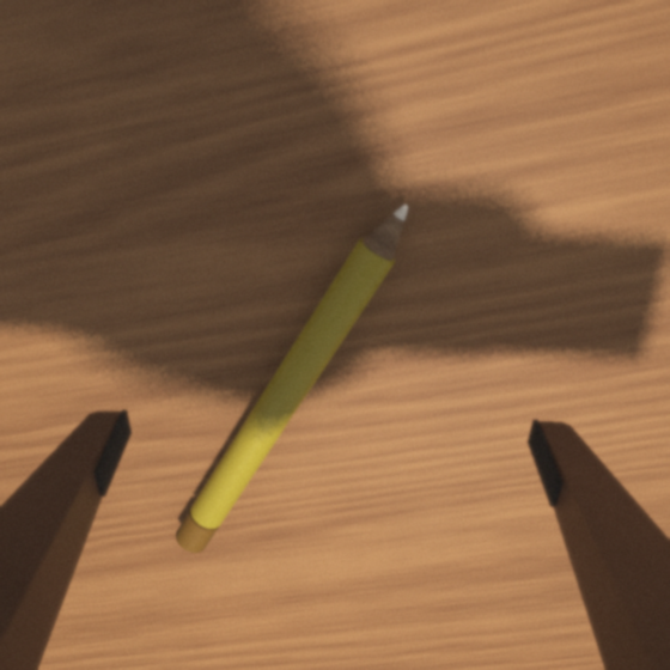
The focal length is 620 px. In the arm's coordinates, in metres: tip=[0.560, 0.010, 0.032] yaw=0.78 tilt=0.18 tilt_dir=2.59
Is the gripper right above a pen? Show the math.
Pen: pixel (293, 381)
Where the gripper would land: (337, 350)
Gap right in the image ≈ -0.011 m
Gap up in the image ≈ -0.004 m
Image right, in the arm's axes = (cos(yaw), sin(yaw)) = (cos(0.78), sin(0.78)) = (0.711, 0.703)
Image up, in the arm's axes = (-sin(yaw), cos(yaw)) = (-0.703, 0.711)
Move = gap right × image right + gap up × image up = -0.011 × (0.711, 0.703) + (-0.004) × (-0.703, 0.711) = (-0.005, -0.011) m
New position = tip + move = (0.560, 0.010) + (-0.005, -0.011) = (0.555, -0.001) m
Distance to move = √((-0.005)² + (-0.011)²) = 0.012 m
Lined up (within 0.02 m)? 0.012 < 0.02, so yes
